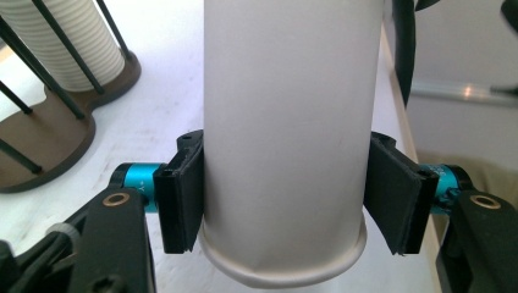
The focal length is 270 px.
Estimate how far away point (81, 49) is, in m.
0.261
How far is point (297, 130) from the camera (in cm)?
7.2
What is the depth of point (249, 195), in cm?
7.8
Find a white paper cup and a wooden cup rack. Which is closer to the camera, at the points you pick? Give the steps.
White paper cup: at (287, 136), depth: about 7.3 cm
Wooden cup rack: at (44, 130), depth: about 26.1 cm
Comparison: 7.3 < 26.1
Answer: white paper cup
